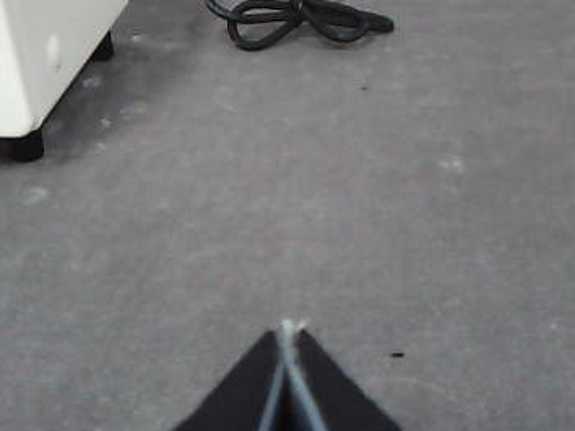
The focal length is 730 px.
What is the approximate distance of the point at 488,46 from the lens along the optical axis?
54.2 cm

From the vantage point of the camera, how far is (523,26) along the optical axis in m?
0.575

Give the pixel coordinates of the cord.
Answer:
(301,12)

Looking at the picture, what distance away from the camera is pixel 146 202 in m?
0.377

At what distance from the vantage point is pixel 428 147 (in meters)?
0.421

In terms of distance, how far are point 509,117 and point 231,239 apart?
205mm

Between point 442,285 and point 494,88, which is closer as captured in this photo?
point 442,285

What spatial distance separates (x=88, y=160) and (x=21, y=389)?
0.166m

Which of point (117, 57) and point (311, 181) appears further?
point (117, 57)

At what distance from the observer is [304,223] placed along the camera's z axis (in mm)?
361

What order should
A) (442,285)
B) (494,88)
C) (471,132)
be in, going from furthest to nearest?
(494,88)
(471,132)
(442,285)

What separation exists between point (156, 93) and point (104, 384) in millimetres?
252

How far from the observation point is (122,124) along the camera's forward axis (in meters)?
0.446

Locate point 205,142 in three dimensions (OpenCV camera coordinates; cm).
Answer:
(-4.8, -4.3, 42.8)

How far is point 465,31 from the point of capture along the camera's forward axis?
56.7 cm

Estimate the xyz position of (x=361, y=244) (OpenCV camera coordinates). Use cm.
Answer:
(3.5, 1.4, 34.7)

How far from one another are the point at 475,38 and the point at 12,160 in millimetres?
348

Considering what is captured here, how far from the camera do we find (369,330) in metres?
0.300
